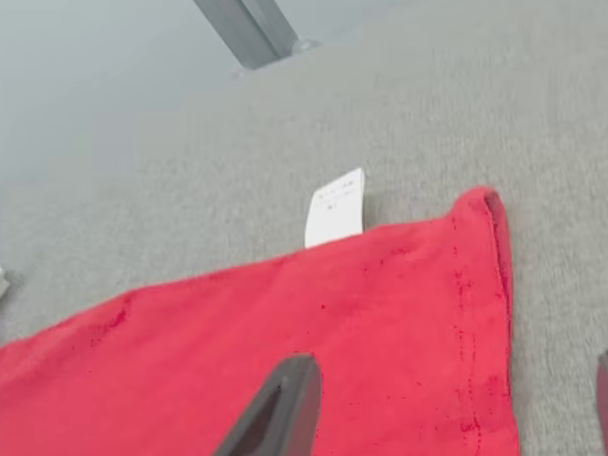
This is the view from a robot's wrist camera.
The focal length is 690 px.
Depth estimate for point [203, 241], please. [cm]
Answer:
I'd estimate 32.8 cm.
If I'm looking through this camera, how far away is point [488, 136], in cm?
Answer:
27.6 cm, roughly.
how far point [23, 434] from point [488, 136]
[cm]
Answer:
roughly 22.2 cm
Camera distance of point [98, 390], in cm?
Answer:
Around 28.8 cm.
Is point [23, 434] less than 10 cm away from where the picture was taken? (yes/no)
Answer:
No
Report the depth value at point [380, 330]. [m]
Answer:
About 0.231 m from the camera.
